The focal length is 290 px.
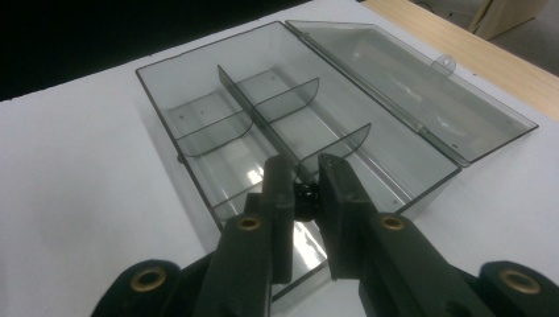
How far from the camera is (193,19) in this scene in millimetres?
319

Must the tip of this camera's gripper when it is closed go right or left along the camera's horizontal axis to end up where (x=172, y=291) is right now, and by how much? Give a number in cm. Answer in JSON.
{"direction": "left", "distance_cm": 2.9}

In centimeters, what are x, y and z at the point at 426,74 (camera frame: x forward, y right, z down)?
(26.6, 13.8, -7.8)

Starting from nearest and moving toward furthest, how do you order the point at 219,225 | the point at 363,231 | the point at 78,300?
1. the point at 363,231
2. the point at 219,225
3. the point at 78,300

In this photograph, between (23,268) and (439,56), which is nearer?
(23,268)

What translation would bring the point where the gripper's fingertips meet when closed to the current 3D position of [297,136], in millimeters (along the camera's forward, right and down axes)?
(111, 5, -23)

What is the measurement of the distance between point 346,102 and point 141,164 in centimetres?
16.0

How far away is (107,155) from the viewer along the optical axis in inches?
8.53

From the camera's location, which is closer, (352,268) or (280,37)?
(352,268)

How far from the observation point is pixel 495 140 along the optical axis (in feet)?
0.717

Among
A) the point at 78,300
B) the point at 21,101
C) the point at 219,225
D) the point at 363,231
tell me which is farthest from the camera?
the point at 21,101

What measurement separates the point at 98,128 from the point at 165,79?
6.9 centimetres

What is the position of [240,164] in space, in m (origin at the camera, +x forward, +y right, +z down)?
(0.209, -0.028, 0.004)

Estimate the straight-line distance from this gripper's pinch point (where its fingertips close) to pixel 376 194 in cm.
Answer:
9.9

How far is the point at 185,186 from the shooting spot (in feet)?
0.653

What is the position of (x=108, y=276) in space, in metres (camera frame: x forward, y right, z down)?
(0.164, -0.098, 0.068)

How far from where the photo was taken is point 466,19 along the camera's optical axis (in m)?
1.467

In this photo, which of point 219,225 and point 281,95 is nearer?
point 219,225

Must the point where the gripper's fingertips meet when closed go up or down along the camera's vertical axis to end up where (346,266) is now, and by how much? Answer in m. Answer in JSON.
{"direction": "down", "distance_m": 0.021}

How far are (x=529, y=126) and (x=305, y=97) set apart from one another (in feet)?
0.590

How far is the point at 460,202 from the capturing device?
0.619ft

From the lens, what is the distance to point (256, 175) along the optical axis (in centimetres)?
20.3

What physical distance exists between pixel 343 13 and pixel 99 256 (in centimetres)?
33.5

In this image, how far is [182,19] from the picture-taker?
31.5 cm

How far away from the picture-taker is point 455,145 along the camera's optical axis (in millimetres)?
216

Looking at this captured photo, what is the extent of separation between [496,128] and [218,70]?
232 millimetres

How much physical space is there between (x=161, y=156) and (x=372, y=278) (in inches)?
7.45
